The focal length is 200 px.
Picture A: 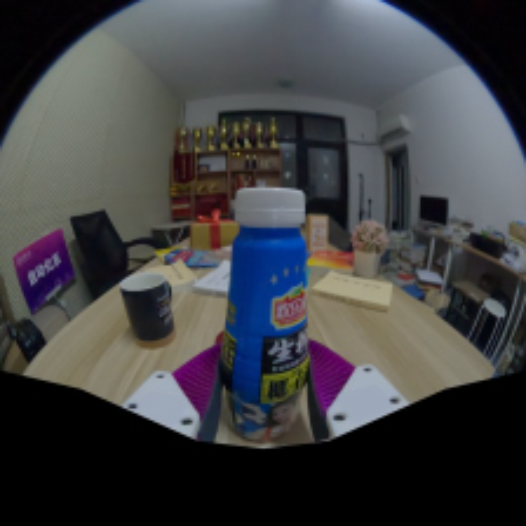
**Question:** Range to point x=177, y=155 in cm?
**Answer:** about 286.6cm

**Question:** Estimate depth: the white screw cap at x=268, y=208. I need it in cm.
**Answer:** about 8.9cm

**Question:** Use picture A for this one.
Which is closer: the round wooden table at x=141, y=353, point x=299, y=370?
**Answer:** point x=299, y=370

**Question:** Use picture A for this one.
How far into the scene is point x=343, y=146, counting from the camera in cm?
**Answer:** about 316.4cm

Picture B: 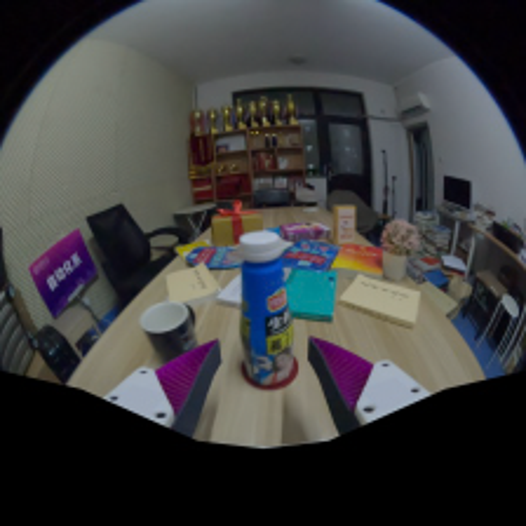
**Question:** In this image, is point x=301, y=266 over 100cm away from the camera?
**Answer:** no

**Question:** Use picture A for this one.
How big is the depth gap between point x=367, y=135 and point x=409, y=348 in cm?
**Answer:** about 276.4cm

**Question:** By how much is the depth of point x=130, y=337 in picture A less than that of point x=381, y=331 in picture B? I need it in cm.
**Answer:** 5.1cm

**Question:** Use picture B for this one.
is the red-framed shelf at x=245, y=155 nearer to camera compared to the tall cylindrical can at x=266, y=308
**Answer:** no

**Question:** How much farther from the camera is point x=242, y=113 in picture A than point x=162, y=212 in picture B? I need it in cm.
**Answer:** 59.0cm

